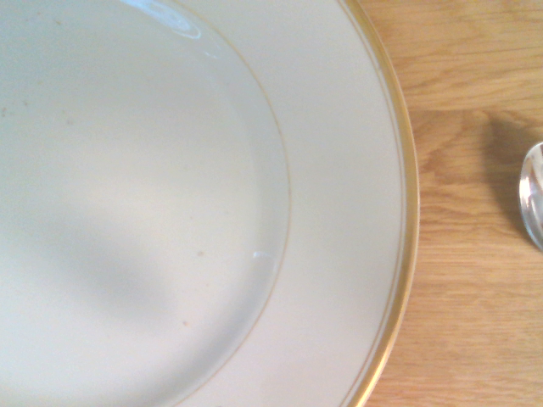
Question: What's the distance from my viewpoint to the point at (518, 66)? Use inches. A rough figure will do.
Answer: 7in

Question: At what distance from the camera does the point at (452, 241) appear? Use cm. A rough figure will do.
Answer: 17cm

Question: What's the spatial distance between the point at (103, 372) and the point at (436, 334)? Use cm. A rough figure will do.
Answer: 11cm

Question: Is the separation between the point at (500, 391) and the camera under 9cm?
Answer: No

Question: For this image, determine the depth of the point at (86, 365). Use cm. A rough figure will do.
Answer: 18cm

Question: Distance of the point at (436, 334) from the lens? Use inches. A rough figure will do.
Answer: 7in

